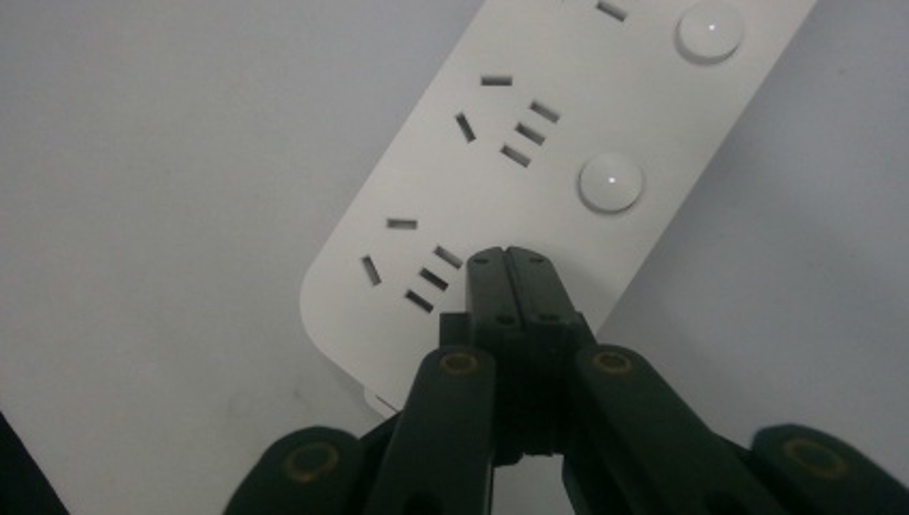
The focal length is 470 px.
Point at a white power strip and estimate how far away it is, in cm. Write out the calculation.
Location: (586, 99)
Edge pixels: (425, 92), (653, 244)
Size in the image = sqrt((653 - 425)^2 + (244 - 92)^2) = 274 px
Actual size: about 6.6 cm
Depth = focal length * actual size / size in the image = 470 * 6.6 / 274 = 11.3 cm
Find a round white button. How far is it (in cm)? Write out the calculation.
Location: (609, 179)
Edge pixels: (579, 182), (642, 182)
Size in the image = 642 - 579 = 63 px
Actual size: about 1.4 cm
Depth = focal length * actual size / size in the image = 470 * 1.4 / 63 = 10.4 cm
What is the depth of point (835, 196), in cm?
13.1
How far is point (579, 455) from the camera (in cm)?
6.8
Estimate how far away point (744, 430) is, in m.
0.129
